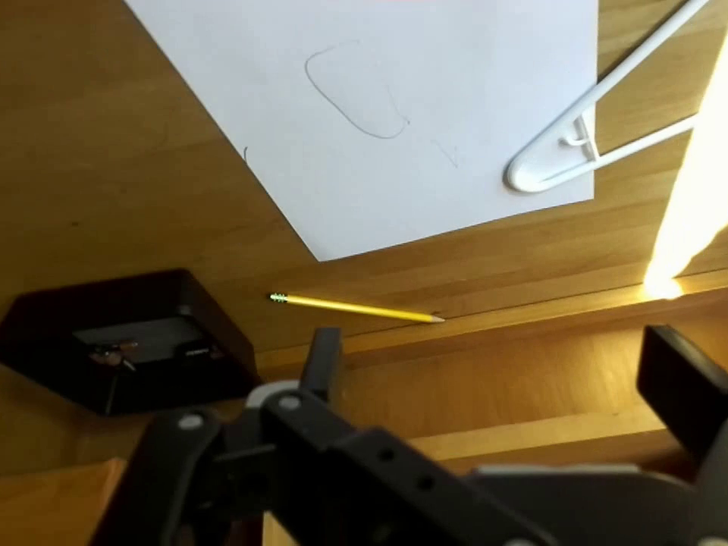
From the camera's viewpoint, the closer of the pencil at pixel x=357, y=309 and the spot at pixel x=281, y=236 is the spot at pixel x=281, y=236.
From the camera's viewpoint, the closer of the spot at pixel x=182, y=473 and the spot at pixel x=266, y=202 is the spot at pixel x=182, y=473.
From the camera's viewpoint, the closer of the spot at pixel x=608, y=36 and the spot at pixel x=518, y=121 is the spot at pixel x=608, y=36.
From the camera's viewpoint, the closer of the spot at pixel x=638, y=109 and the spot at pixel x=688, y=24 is the spot at pixel x=688, y=24.
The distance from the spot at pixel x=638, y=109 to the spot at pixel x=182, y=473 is 34.6 cm.
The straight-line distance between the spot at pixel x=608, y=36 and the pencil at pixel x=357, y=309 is 31.1 cm.
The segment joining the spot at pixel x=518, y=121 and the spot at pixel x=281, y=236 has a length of 19.4 cm.
